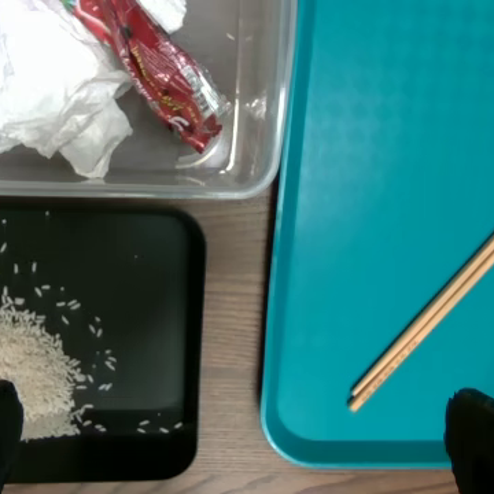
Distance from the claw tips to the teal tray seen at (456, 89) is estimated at 30.9 centimetres.
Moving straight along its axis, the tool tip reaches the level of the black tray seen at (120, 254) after 20.7 centimetres.
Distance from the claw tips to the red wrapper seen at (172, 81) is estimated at 22.0 centimetres.
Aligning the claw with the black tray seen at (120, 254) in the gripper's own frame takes 8.1 centimetres to the left and 6.8 centimetres down.
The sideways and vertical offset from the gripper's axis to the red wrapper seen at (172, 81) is 3.8 centimetres to the left and 4.5 centimetres up.
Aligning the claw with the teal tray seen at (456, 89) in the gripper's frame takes 15.7 centimetres to the right and 3.5 centimetres up.
